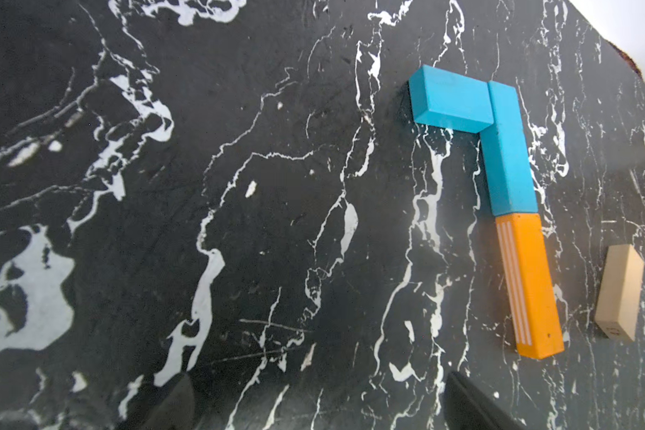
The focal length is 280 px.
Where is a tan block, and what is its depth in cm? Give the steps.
Location: (622, 279)
Endpoints: (613, 338), (625, 244)
Size in pixels = √((625 − 613)² + (338 − 244)²) = 95 px
Physical size ≈ 7.8 cm
Depth = focal length × physical size ÷ size in pixels = 280 × 7.8 ÷ 95 = 23.0 cm
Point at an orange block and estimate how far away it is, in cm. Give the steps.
Location: (531, 291)
Endpoints: (508, 289), (551, 282)
Size in pixels = √((551 − 508)² + (289 − 282)²) = 44 px
Physical size ≈ 3.0 cm
Depth = focal length × physical size ÷ size in pixels = 280 × 3.0 ÷ 44 = 19.1 cm
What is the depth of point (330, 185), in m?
0.15
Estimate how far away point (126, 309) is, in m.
0.11
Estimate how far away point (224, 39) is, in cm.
14.1
